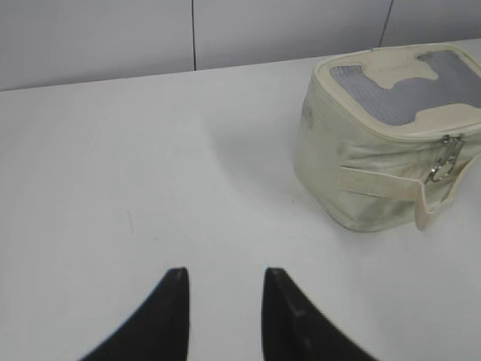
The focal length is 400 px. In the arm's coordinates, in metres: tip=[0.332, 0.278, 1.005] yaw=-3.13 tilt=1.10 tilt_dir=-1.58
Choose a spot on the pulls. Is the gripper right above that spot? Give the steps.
Pulls: pixel (446, 161)
Spot straight below the gripper: below the picture
Error right in the picture ≈ 0.217 m
Error up in the picture ≈ 0.222 m
Picture right, in the arm's axes = (cos(yaw), sin(yaw)) = (cos(-3.13), sin(-3.13)) = (-1.000, -0.012)
Picture up, in the arm's axes = (-sin(yaw), cos(yaw)) = (0.012, -1.000)
Move = error right * picture right + error up * picture up = 0.217 * (-1.000, -0.012) + 0.222 * (0.012, -1.000) = (-0.214, -0.225) m
Target = tip + move = (0.332, 0.278) + (-0.214, -0.225) = (0.118, 0.053) m
Length of the move = sqrt((-0.214)^2 + (-0.225)^2) = 0.311 m
Lined up (within 0.02 m)? 0.311 >= 0.02, so no
